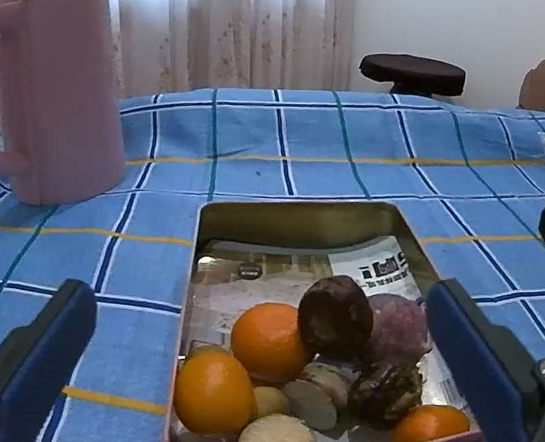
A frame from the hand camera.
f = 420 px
If you measured straight from the pink kettle seen at (43, 92) to pixel (406, 15) with a ruler, what would you get?
a. 255.3 cm
b. 122.9 cm
a

The pink kettle seen at (43, 92) is how far from the camera?
a. 103.1 cm
b. 17.9 cm
c. 57.5 cm
d. 32.0 cm
d

Tell me how far into the scene the dark purple round fruit seen at (334, 315) sits, measured from the camera.
a. 8.7 cm
b. 18.6 cm
b

